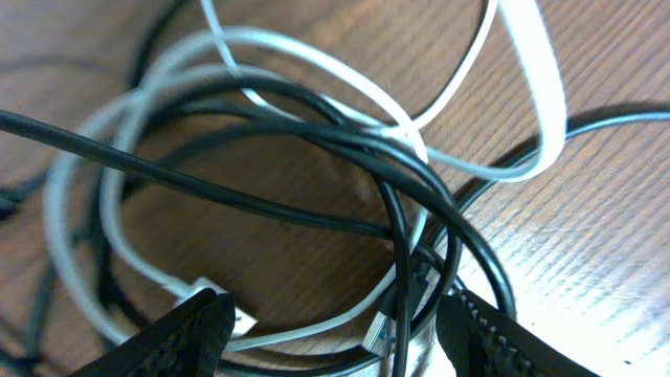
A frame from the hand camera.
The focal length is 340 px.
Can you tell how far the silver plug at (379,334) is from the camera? 0.116 m.
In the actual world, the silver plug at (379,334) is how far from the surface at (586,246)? 0.082 m.
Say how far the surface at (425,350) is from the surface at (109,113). 0.150 m.
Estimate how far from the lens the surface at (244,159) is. 0.128 m.
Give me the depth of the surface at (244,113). 0.126 m.
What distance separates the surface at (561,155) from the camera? 0.124 m.
